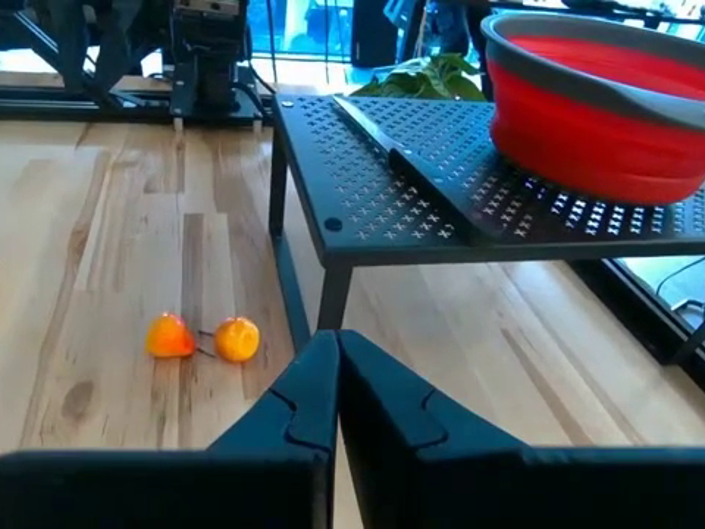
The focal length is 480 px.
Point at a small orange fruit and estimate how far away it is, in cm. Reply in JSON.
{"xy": [237, 338], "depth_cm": 34.1}
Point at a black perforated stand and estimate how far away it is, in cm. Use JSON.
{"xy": [381, 225], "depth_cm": 26.6}
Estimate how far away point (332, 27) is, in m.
3.356
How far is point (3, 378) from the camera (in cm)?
32.1
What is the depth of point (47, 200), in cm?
48.6
